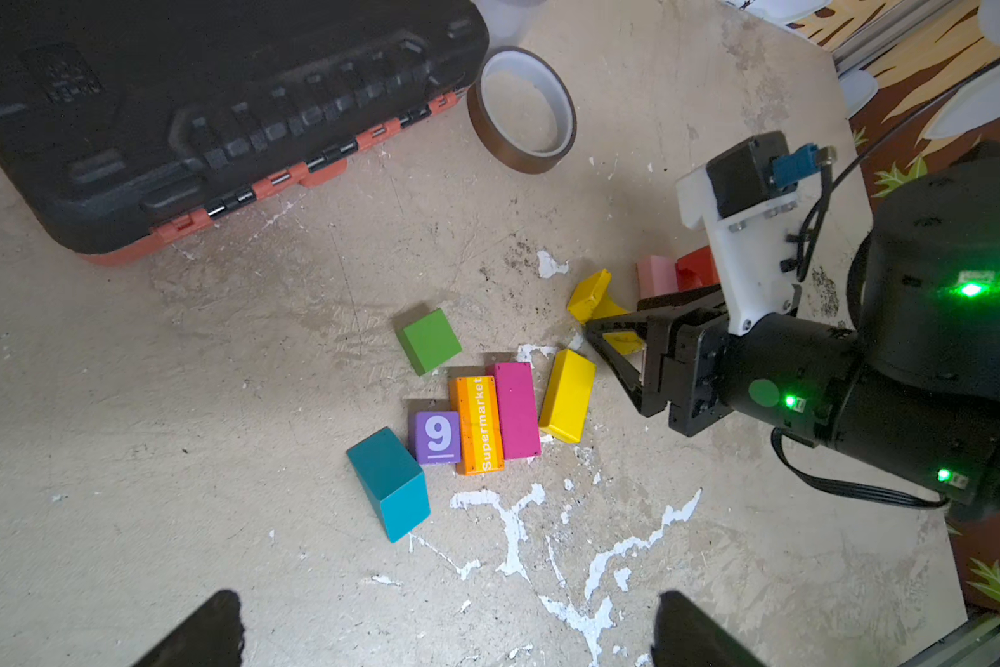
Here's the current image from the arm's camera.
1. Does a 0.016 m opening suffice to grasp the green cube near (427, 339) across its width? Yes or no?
no
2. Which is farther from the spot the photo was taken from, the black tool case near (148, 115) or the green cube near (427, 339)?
the green cube
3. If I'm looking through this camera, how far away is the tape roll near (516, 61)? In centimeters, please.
about 34.3 cm
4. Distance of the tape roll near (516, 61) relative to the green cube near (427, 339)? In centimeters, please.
about 23.6 cm
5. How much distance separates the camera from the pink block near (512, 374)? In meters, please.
about 0.289 m
